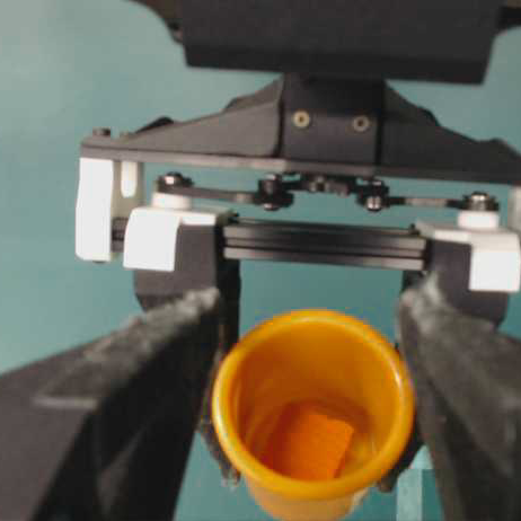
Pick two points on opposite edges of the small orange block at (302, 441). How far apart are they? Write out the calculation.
Real size ≈ 1.7 cm
Endpoints: (276, 429), (342, 461)
Apparent size = √((342 − 276)² + (461 − 429)²) = 73 px
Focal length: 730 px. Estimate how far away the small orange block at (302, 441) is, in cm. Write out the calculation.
Distance from the camera = focal length × real size ÷ apparent size = 730 × 1.7 ÷ 73 = 17.0 cm
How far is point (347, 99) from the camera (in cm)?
15.5
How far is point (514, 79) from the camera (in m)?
0.50
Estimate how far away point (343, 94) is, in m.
0.15
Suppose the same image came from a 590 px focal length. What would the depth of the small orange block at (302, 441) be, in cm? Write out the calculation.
Distance from the camera = focal length × real size ÷ apparent size = 590 × 1.7 ÷ 73 = 13.7 cm
